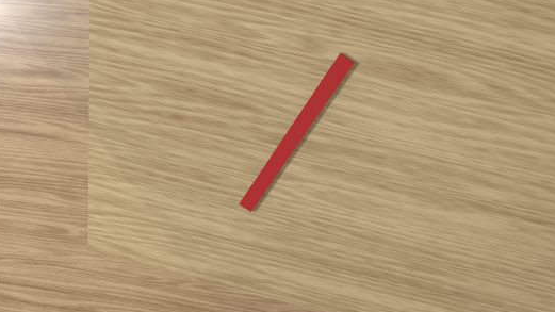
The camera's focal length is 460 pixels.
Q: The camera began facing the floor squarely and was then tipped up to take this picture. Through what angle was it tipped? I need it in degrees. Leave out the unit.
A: 21
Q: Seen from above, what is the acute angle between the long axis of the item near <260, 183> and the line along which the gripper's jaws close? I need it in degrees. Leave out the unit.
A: 58
